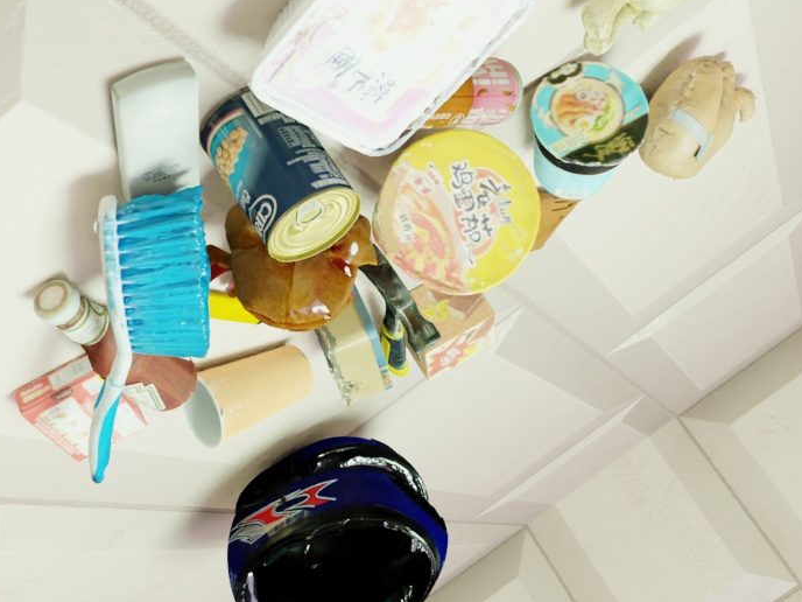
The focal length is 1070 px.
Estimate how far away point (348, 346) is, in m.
1.084
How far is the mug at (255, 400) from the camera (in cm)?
111.0
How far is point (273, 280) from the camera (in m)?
0.830
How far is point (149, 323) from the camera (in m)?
0.809
